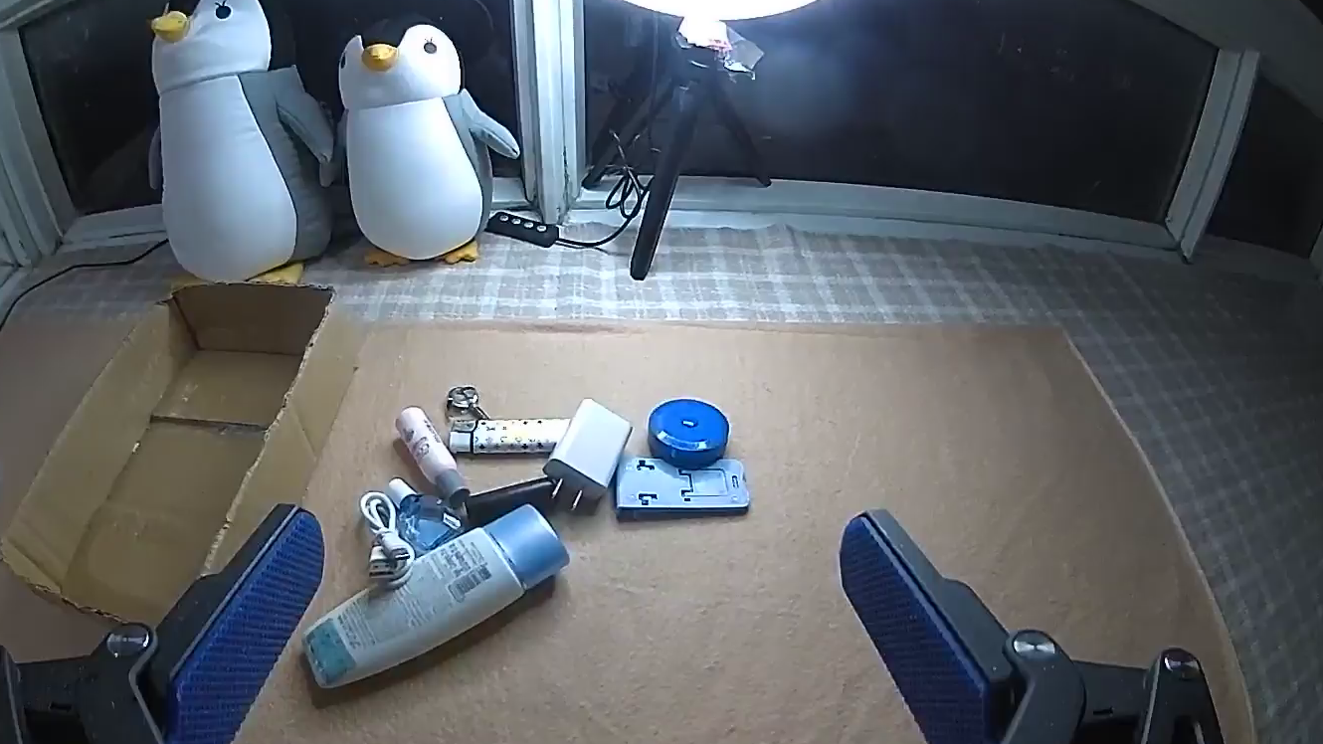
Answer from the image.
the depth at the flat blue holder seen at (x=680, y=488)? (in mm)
Around 344 mm.
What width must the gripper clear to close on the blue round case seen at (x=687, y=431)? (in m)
Somewhere near 0.050 m.
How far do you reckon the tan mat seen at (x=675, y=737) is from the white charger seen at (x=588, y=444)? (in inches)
It's about 6.6 in.
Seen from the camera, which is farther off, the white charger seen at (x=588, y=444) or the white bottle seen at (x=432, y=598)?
The white charger, it's more distant.
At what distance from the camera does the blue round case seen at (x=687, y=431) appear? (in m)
I'd say 0.364 m.
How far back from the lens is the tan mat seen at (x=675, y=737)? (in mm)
That's 239 mm.
